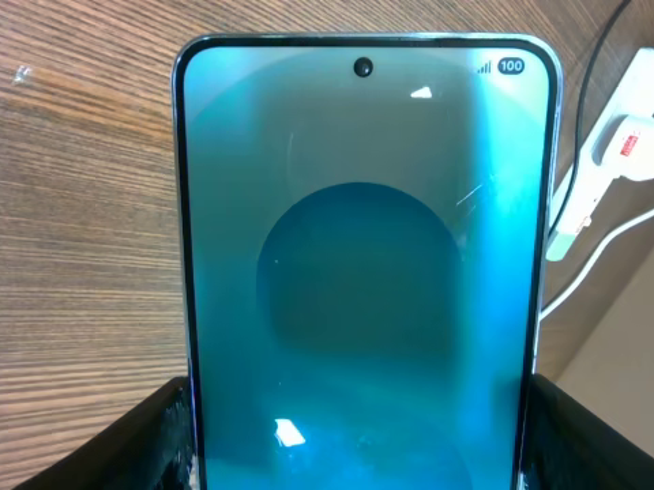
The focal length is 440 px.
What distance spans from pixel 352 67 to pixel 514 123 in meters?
0.03

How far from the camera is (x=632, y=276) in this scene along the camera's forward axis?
2.323 feet

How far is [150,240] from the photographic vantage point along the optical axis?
0.715ft

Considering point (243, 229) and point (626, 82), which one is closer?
point (243, 229)

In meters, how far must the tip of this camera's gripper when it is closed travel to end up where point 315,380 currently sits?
0.01

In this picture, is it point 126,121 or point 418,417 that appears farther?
point 126,121

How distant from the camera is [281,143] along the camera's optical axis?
8.0 centimetres

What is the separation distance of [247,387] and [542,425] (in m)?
0.06

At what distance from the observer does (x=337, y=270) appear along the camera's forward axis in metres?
0.09

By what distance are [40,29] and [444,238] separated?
0.16m

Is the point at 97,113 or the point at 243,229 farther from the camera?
the point at 97,113

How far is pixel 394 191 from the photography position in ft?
0.26

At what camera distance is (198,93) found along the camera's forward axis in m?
0.08

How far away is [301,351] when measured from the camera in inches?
3.48

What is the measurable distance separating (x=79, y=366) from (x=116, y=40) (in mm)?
161

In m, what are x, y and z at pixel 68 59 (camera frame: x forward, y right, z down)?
(0.165, -0.093, -0.067)

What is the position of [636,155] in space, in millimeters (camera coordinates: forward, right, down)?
(350, 260, -75)

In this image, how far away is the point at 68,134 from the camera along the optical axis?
0.18 metres

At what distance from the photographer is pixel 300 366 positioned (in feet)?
0.29

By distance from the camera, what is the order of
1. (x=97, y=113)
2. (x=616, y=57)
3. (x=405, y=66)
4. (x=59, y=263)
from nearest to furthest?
(x=405, y=66), (x=97, y=113), (x=59, y=263), (x=616, y=57)

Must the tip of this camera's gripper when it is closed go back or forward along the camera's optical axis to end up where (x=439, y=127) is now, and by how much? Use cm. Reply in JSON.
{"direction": "back", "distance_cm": 1.8}

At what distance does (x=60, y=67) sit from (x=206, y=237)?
0.411 feet

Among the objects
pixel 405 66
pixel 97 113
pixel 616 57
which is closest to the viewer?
pixel 405 66

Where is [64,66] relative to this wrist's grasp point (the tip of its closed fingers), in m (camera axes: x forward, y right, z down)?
(0.070, -0.100, -0.099)

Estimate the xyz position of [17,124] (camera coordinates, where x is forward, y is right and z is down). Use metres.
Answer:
(0.167, -0.112, -0.044)

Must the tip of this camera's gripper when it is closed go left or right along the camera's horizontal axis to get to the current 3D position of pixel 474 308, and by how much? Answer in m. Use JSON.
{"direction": "right", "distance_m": 0.023}

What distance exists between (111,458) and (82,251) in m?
0.16
